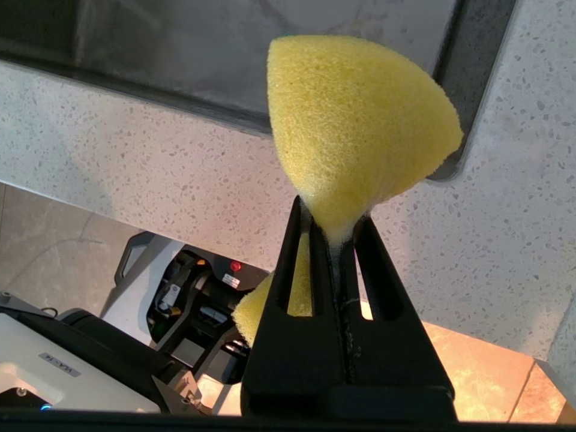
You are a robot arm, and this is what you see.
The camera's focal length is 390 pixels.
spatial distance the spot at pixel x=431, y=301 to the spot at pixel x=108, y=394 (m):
0.303
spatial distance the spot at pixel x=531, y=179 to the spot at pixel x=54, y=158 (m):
0.375
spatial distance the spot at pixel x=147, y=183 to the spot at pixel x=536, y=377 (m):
1.321
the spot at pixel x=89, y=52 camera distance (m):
0.531
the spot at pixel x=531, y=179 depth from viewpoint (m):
0.264
